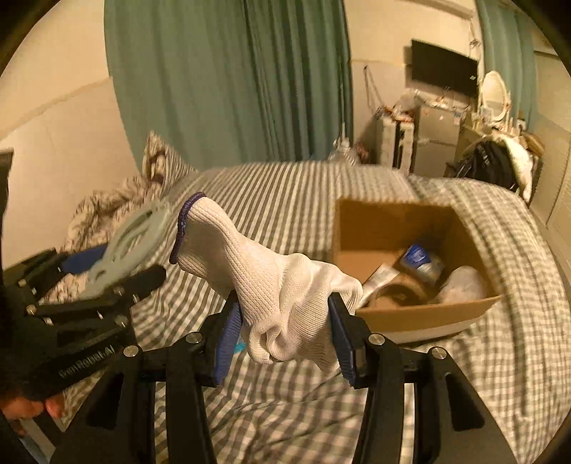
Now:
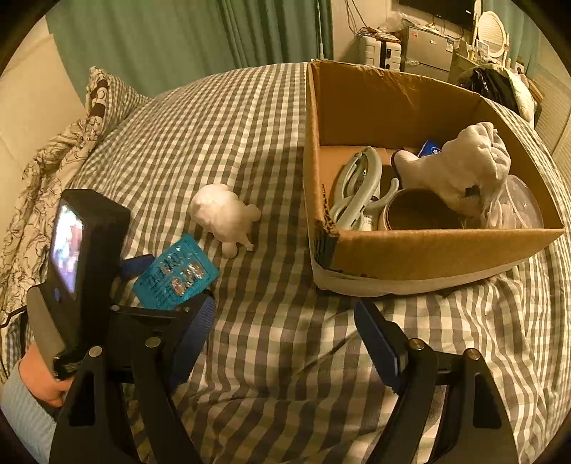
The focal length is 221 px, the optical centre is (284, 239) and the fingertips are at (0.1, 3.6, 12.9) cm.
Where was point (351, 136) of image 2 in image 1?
[361, 244]
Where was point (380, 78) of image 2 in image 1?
[379, 209]
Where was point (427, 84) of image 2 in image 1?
[412, 207]
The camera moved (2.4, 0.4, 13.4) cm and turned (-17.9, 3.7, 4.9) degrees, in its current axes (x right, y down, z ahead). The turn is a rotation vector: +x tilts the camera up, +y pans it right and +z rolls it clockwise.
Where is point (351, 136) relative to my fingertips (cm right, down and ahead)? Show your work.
Match in image 1: (361, 244)
Lens distortion: too large to triangulate
Depth: about 22.9 cm
Right of the camera: about 7.8 cm
Down from the camera: about -12.0 cm
Offset = (right, down, depth) - fingertips = (7.8, -12.0, 22.9) - (0.1, 3.6, 12.9) = (7.7, -15.6, 10.0) cm
If I closed now, would that point be between the fingertips? no
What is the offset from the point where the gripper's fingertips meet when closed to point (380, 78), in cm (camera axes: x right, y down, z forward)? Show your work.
Match in image 1: (379, 209)
Lens distortion: too large to triangulate
Depth: about 16.1 cm
Right of the camera: about 9.5 cm
Down from the camera: about -16.1 cm
Offset = (right, down, depth) - fingertips = (9.5, -16.1, 16.1) - (0.1, 3.6, 12.9) = (9.4, -19.7, 3.2) cm
If I closed now, would that point be between the fingertips? no
